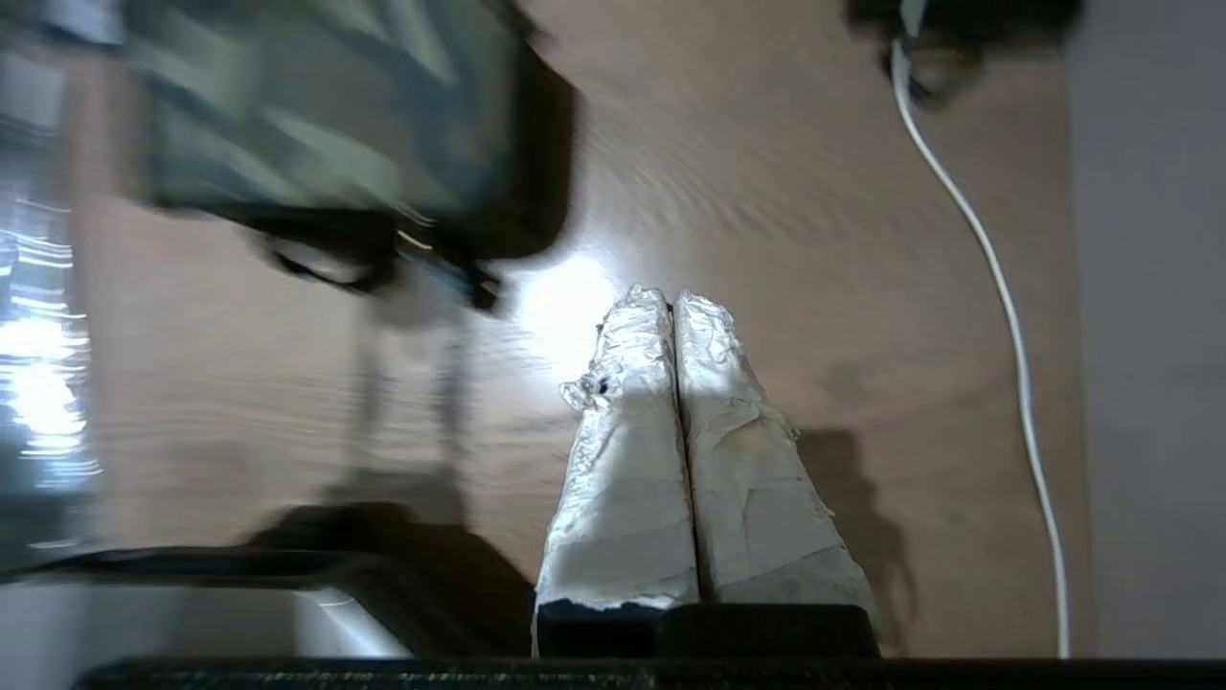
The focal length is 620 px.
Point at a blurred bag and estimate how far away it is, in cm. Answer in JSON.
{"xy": [325, 116], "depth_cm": 47.7}
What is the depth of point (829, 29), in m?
0.621
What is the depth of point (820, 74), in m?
0.621
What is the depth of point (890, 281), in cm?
60.9
